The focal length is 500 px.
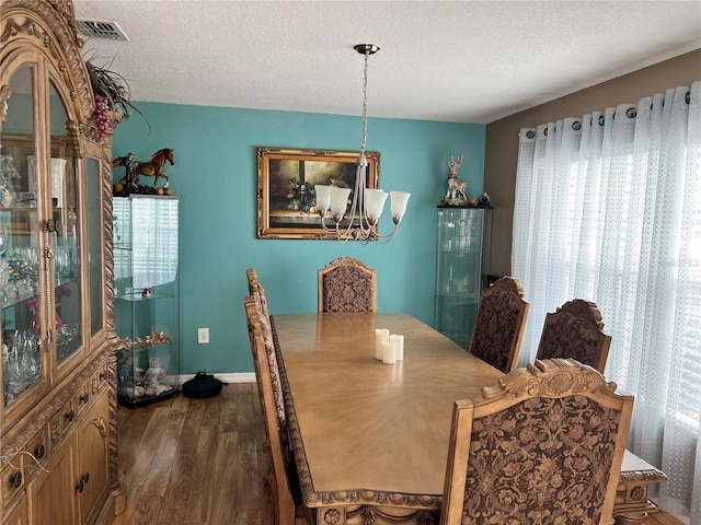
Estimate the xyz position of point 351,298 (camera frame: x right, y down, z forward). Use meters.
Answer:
(0.00, 0.27, 3.78)

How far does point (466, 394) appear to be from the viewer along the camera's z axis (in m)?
2.04

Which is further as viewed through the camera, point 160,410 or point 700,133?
point 160,410

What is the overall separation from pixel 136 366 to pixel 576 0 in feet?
12.1

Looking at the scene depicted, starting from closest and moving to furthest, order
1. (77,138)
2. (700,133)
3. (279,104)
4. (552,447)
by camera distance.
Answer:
(552,447) < (77,138) < (700,133) < (279,104)

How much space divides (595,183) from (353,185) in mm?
2004

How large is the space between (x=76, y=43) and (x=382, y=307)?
3.28 metres

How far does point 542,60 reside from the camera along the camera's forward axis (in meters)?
2.74

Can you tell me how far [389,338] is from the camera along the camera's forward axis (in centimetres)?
249

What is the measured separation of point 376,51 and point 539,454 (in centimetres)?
214

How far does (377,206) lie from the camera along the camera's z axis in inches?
100

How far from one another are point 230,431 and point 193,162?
2166 mm

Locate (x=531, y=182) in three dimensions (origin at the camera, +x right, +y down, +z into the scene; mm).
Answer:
(1390, -617, 3812)

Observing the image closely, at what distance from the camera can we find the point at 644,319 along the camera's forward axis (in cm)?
271

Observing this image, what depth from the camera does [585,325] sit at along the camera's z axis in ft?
7.30

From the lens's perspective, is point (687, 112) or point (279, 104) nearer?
point (687, 112)

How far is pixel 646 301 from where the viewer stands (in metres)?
2.69

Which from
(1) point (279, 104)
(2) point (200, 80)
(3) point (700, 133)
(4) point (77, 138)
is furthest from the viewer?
(1) point (279, 104)

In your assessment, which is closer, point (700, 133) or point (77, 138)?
point (77, 138)

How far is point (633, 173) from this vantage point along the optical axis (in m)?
2.81

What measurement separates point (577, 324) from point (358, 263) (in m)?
1.87

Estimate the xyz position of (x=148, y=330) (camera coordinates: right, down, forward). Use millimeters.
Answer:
(-1613, 546, 3969)

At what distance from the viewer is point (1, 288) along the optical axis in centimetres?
140
